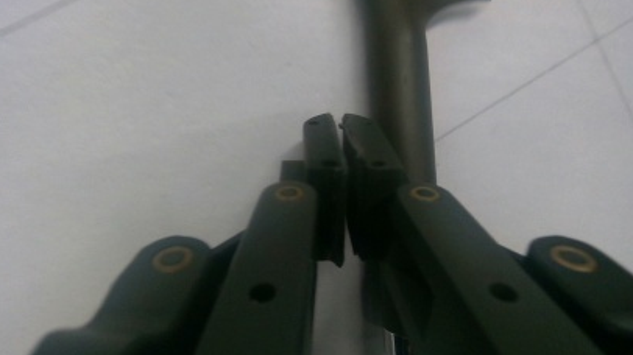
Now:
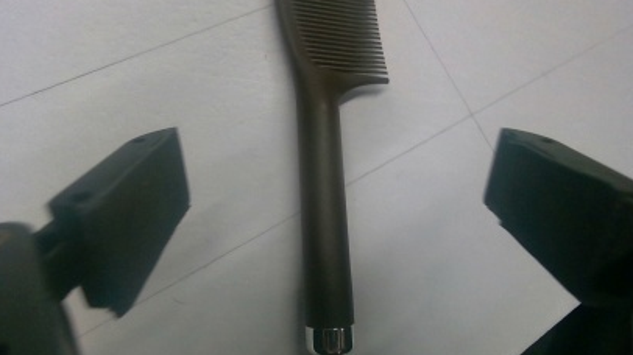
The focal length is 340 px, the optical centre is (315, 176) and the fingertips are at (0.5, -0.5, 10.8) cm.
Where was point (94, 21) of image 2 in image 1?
out of view
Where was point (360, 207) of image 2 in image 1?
[446, 173]
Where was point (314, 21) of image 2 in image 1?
out of view
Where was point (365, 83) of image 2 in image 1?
out of view
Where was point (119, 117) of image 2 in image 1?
[122, 63]
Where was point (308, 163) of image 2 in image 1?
[385, 119]
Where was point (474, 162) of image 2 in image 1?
[593, 108]
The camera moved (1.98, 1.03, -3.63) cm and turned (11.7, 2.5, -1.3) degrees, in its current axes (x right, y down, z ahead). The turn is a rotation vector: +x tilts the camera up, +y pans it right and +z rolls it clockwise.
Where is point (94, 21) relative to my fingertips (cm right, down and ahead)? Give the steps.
In image 1: out of view, so can't triangulate
Depth by eye ≈ 14.5 cm
Right of the camera = (x − centre x) × depth / focal length = (94 − 315) × 14.5 / 340 = -9.4 cm
Down from the camera = (y − centre y) × depth / focal length = (21 − 176) × 14.5 / 340 = -6.6 cm
Offset = (right, down, depth) − fingertips = (-9.4, -6.6, 14.5) − (0.5, -0.5, 10.8) = (-9.9, -6.1, 3.7) cm
Would closing now pinch that exact spot? no
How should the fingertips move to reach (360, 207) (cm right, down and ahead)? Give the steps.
In image 1: (446, 173)
Lens distortion: small
Corrected for the turn = (446, 173) rotated by (-11.7, -2.5, 1.3) degrees = (431, 246)
Parallax in x = 431 − 360 = 71 px
Pixels from centre = 431 − 315 = 116 px
Depth = (focal length × move right − pixels from centre × move ahead) / parallax = (340 × 1.98 − 116 × (-3.63)) / 71 = (673.2 − (-421.08)) / 71 = 1094.28 / 71 = 15.4 cm
Right of the camera = (x − centre x) × depth / focal length = (360 − 315) × 15.4 / 340 = 2.0 cm
Down from the camera = (y − centre y) × depth / focal length = (207 − 176) × 15.4 / 340 = 1.4 cm
Offset = (right, down, depth) − fingertips = (2.0, 1.4, 15.4) − (0.5, -0.5, 10.8) = (1.5, 1.9, 4.6) cm
Would closing now pinch that exact spot? no
